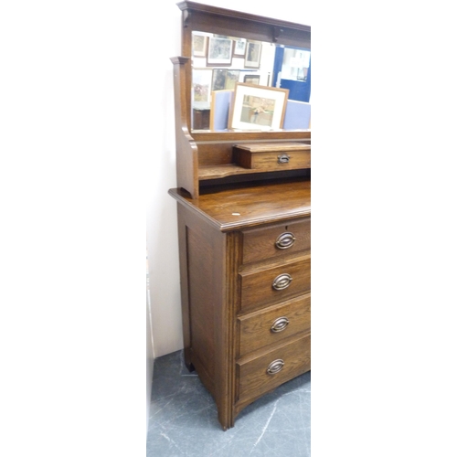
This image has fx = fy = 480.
In the real scene, the wooden chest of drawers seen at 246,290 and the drawer front seen at 273,368 are separated by 0.4 m, point to point.
